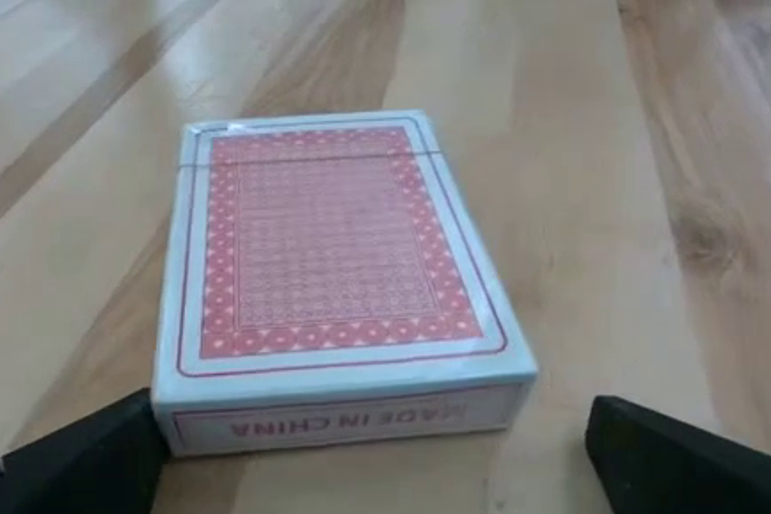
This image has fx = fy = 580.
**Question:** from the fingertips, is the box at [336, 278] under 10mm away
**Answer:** no

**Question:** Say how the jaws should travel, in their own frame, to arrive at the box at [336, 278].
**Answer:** left 9mm; up 23mm; forward 12mm

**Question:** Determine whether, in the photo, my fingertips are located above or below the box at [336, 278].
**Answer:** below

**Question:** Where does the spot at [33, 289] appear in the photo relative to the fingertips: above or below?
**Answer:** above

